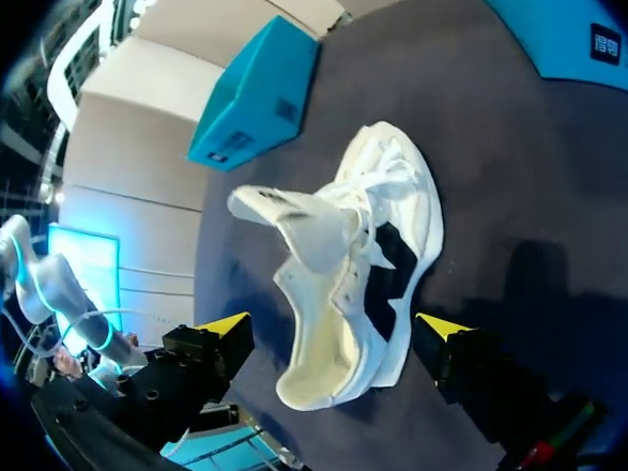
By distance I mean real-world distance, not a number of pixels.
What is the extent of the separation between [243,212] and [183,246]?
1.887m

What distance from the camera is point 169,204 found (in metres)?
1.550

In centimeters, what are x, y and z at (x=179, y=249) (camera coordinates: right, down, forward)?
(-114.4, 12.0, 166.1)

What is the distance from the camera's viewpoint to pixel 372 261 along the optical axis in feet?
0.532

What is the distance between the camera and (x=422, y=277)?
0.677 ft

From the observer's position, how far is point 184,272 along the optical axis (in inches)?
67.18

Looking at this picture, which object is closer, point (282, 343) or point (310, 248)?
point (310, 248)

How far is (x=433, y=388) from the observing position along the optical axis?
0.170 meters

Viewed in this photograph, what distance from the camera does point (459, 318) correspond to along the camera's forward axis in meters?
0.170

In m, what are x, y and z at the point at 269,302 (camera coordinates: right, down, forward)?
(-0.083, 0.121, 0.393)

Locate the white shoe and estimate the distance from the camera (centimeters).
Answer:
[352, 284], 14.4 centimeters

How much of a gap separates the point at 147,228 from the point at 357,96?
1820 mm

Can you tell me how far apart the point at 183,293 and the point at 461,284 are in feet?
6.786

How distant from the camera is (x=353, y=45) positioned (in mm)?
329

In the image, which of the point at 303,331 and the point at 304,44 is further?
the point at 304,44

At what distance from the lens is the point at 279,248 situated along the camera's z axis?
387 millimetres

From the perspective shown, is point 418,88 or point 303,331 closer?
point 303,331

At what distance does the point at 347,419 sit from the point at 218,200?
66.3cm
